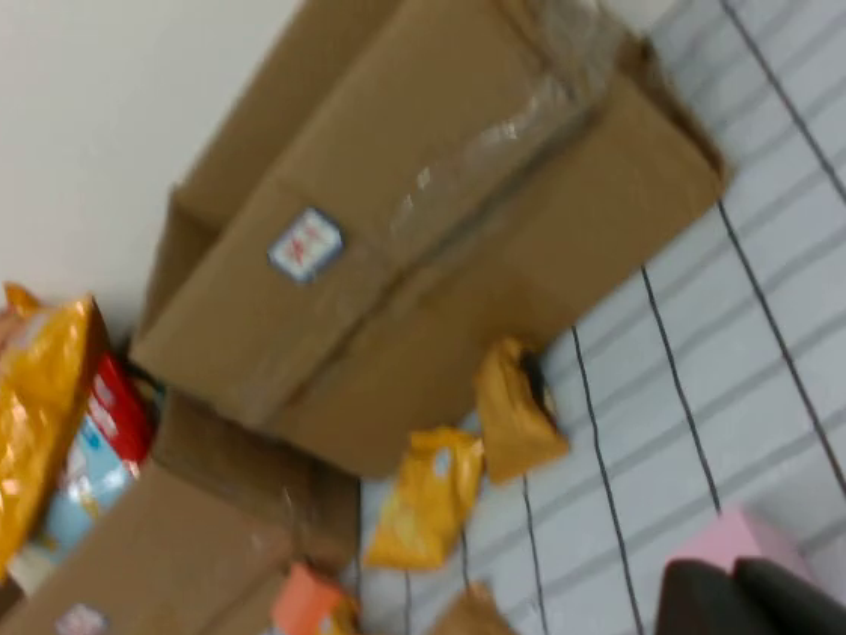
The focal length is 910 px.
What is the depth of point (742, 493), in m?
0.38
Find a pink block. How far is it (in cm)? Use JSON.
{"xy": [736, 536], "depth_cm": 32.8}
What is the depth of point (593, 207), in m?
0.46
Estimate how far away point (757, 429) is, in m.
0.39
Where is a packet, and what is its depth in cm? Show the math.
Location: (429, 506)
Edges: (403, 569), (458, 432)
Size in pixels = √((458 - 403)² + (569 - 432)²) = 148 px
Real size ≈ 8.4 cm
Distance from the camera = focal length · real size / size in pixels = 910 · 8.4 / 148 = 51.6 cm
